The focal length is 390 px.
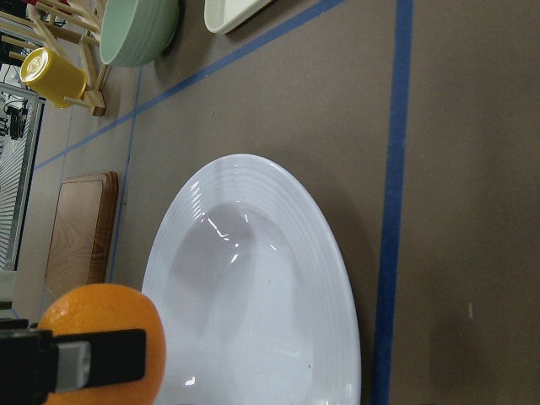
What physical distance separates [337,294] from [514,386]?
0.071m

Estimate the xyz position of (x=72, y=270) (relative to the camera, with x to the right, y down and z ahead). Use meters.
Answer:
(-0.301, 0.105, 0.591)

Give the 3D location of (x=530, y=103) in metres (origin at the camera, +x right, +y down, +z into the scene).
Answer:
(0.101, -0.038, 0.151)

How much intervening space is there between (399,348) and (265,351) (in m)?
0.088

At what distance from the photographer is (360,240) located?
204mm

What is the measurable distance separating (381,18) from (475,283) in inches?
5.80

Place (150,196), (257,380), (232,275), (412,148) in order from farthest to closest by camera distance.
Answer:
(150,196), (232,275), (257,380), (412,148)

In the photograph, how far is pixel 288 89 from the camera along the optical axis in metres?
0.269

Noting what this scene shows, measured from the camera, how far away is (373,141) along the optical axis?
207 mm

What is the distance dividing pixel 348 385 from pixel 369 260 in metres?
0.063

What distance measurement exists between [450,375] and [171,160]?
0.321m

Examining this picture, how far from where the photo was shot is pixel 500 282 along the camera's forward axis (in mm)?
150

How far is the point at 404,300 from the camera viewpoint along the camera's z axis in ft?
0.589

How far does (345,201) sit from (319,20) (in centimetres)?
12.5

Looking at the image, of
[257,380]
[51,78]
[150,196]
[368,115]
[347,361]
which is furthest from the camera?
[51,78]

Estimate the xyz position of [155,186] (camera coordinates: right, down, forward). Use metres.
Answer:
(-0.125, -0.016, 0.426)

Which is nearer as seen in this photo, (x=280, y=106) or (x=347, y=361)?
(x=347, y=361)

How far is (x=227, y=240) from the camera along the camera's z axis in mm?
271

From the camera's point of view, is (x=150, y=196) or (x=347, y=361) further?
(x=150, y=196)

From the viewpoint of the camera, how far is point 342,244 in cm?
21.3

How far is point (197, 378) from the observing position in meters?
0.272

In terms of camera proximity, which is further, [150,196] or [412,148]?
[150,196]

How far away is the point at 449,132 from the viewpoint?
17.5 centimetres
